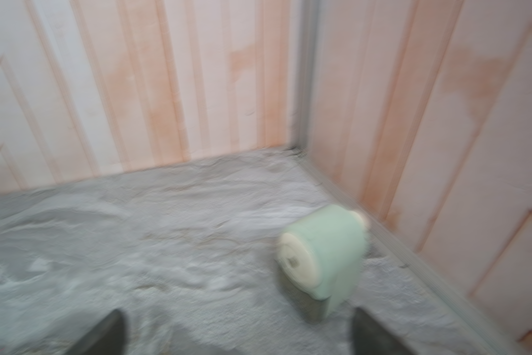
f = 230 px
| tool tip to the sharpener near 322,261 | 10.5 centimeters |
